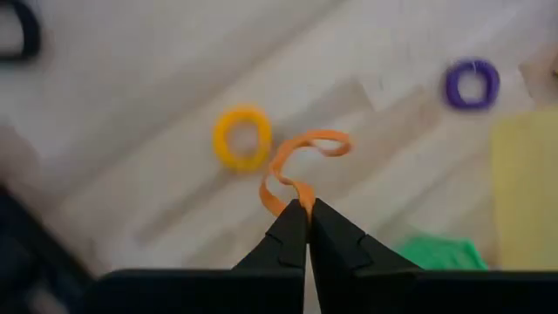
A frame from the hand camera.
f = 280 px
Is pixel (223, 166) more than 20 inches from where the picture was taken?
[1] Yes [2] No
[2]
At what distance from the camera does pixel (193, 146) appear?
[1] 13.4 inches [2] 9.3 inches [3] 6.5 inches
[2]
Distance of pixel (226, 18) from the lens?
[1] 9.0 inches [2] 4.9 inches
[1]
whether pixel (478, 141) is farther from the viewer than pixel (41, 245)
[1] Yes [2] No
[1]
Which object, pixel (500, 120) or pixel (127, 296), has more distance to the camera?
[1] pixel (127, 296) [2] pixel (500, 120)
[2]
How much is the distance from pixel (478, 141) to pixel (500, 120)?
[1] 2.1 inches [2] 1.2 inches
[2]
